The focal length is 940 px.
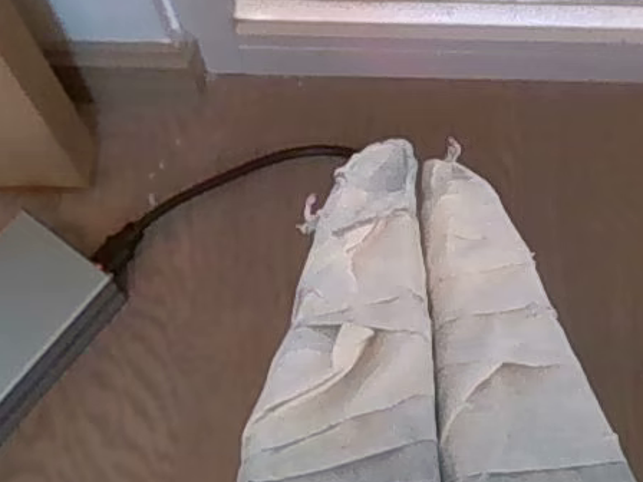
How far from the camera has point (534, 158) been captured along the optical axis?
0.785m

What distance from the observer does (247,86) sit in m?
0.829

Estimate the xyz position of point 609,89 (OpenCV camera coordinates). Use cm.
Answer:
(24.9, -13.2, 80.5)

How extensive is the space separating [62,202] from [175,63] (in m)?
0.153

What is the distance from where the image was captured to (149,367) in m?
0.735

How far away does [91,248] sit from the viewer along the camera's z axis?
0.778m

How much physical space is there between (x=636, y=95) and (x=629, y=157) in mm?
61

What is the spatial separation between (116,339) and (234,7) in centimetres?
29.2

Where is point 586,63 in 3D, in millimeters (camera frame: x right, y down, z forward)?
(226, -152, 793)

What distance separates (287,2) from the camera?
0.783 metres

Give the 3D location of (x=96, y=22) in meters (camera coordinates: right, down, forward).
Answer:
(-0.180, -0.176, 0.745)

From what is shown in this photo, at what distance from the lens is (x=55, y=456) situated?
71.1 cm

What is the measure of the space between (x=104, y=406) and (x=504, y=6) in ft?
1.490

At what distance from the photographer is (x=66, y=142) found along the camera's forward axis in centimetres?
72.7

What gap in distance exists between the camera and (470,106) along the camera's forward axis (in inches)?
31.79

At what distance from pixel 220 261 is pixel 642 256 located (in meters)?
0.339

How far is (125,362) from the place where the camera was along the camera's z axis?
2.416ft
